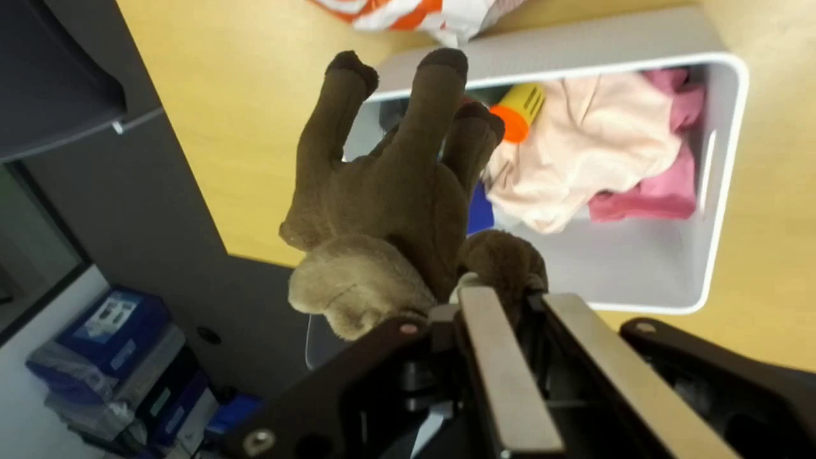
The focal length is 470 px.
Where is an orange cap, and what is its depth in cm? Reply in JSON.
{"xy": [514, 125], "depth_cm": 49.0}
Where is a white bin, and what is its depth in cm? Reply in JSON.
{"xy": [720, 191], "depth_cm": 42.3}
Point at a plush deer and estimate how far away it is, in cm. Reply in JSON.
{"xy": [389, 191], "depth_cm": 18.1}
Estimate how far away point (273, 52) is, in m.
0.65
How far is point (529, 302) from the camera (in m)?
0.14
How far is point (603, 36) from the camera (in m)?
0.44
